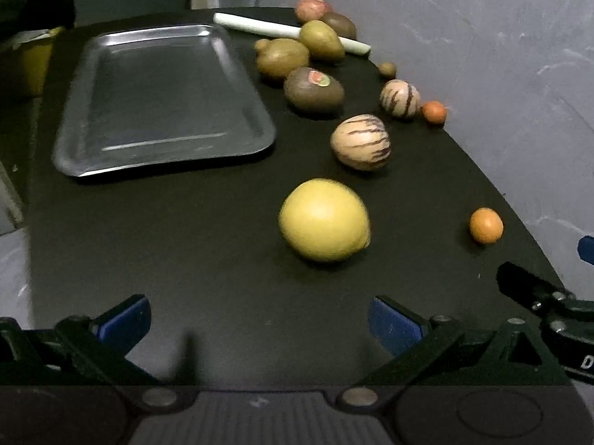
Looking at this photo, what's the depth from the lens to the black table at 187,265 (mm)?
238
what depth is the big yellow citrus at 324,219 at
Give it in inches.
8.6
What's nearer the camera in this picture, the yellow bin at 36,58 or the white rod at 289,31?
white rod
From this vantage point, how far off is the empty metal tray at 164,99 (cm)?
35.3
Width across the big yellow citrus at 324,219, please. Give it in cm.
5.9
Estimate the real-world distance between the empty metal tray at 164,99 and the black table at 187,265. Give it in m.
0.207
